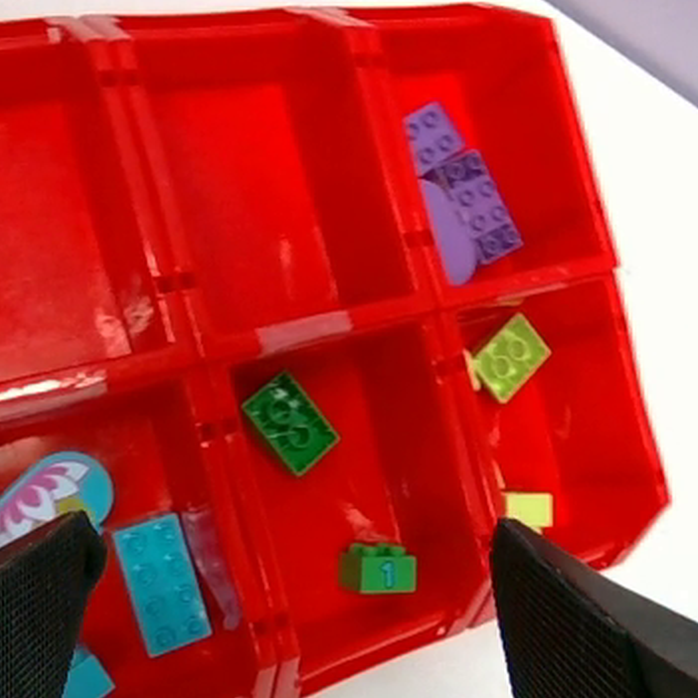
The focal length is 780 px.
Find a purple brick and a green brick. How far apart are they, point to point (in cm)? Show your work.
Purple brick: pixel (434, 138), depth ~ 44.4 cm
Green brick: pixel (279, 410), depth ~ 40.8 cm
Offset in the image plane ~ 17.9 cm
Depth offset = 44.4 - 40.8 = 3.6 cm
Straight-line distance = sqrt(offset in the image plane**2 + depth offset**2) = sqrt(17.9**2 + 3.6**2) = 18.3 cm
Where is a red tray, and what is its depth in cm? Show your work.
Position in the image: (104, 221)
Edge pixels: (153, 18), (352, 672)
Size in the image = sqrt((352 - 153)**2 + (672 - 18)**2) = 684 px
Physical size ~ 33.2 cm
Depth = focal length * physical size / size in the image = 780 * 33.2 / 684 = 37.9 cm
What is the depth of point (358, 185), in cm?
38.6
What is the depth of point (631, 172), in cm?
53.4
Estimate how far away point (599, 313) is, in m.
0.43
